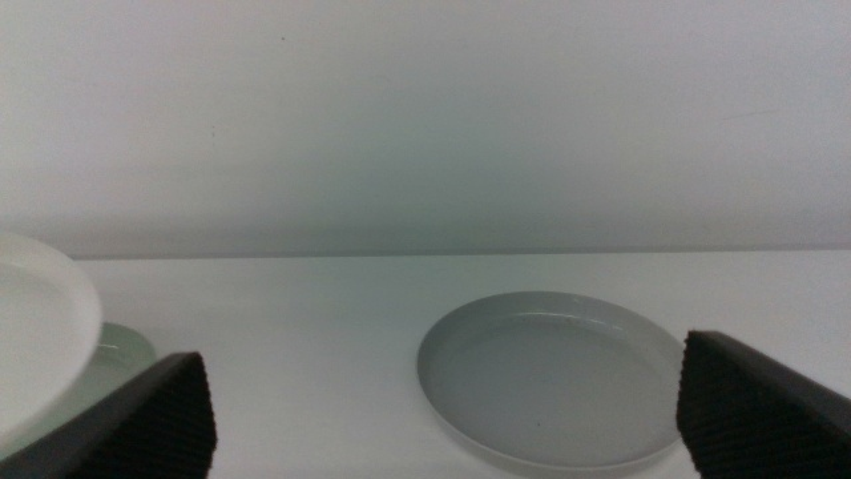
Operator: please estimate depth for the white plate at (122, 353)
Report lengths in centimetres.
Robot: around 46.1 centimeters
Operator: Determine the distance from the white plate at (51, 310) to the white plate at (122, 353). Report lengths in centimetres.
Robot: around 8.2 centimeters
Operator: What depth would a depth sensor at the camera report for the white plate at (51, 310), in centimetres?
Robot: around 39.2 centimeters
